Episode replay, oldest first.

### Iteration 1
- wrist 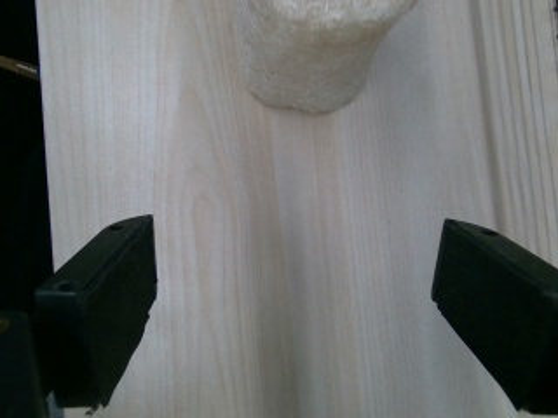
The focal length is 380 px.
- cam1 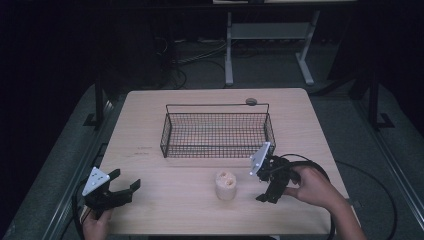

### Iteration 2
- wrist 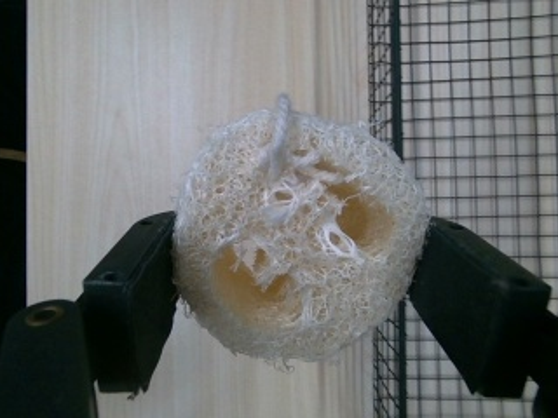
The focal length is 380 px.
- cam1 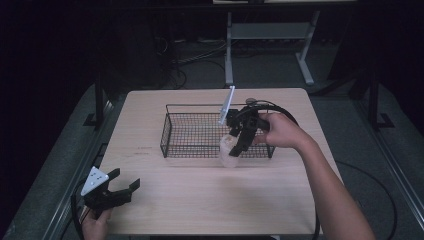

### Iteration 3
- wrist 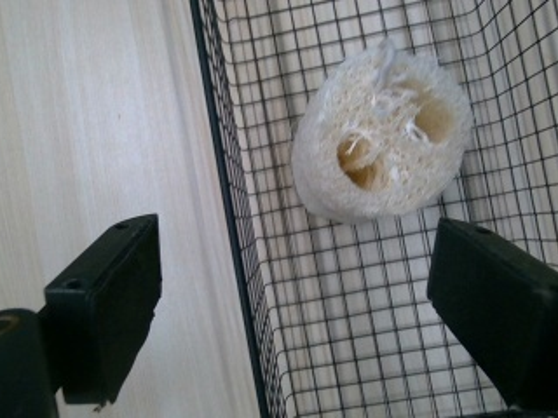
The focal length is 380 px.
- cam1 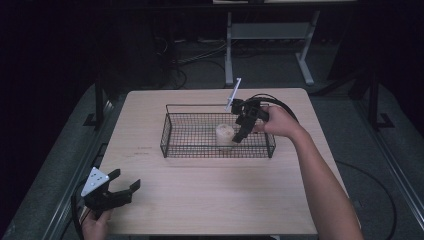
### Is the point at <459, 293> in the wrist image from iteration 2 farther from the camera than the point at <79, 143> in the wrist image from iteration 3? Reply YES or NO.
NO

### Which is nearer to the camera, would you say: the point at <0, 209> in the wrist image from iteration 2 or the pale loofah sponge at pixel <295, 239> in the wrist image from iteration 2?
pale loofah sponge at pixel <295, 239> in the wrist image from iteration 2

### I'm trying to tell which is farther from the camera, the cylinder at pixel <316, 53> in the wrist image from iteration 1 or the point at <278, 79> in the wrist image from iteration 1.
point at <278, 79> in the wrist image from iteration 1

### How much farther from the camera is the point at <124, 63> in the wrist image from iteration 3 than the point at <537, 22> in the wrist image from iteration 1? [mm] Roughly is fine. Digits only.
40

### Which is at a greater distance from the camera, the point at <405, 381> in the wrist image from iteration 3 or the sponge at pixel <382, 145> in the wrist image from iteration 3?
point at <405, 381> in the wrist image from iteration 3

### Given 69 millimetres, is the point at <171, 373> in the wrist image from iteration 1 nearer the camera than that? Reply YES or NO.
NO

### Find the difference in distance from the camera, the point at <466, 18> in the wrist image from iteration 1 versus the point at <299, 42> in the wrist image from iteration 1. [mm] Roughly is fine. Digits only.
70

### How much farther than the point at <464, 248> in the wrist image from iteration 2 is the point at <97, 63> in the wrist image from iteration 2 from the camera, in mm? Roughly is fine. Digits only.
189

